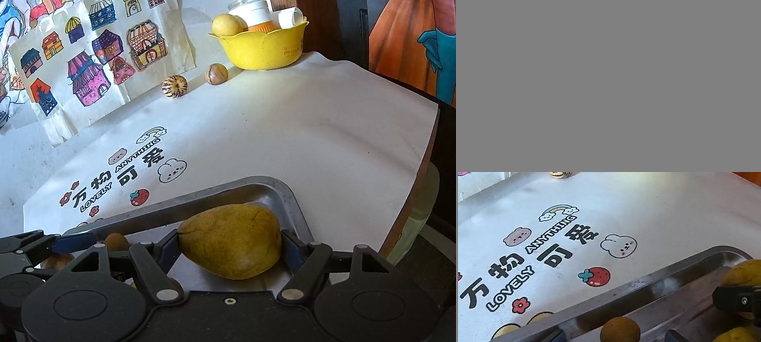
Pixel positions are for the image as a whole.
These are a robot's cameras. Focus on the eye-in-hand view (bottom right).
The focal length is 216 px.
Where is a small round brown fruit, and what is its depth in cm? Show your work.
Location: (619, 334)
Endpoints: (600, 338), (641, 332)
Size in pixels = √((641 − 600)² + (338 − 332)²) = 41 px
Actual size ≈ 3.1 cm
Depth = focal length × actual size / size in pixels = 216 × 3.1 / 41 = 16.3 cm
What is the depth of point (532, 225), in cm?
27.3
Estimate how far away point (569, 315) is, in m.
0.168
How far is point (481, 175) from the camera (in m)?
0.266
